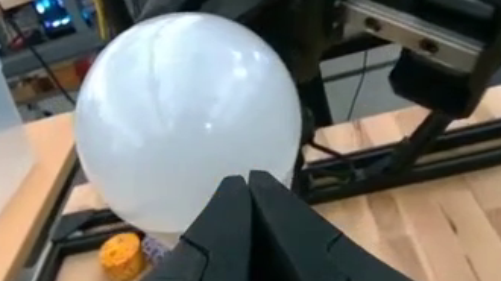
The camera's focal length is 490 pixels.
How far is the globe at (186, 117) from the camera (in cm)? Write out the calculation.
True size ~ 5.7 cm
Endpoints: (83, 169), (286, 68)
Size in the image = sqrt((286 - 83)**2 + (169 - 68)**2) = 227 px
Depth = focal length * true size / size in the image = 490 * 5.7 / 227 = 12.3 cm
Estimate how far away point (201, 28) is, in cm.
12.6
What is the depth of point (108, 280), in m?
0.713
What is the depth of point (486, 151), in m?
0.693
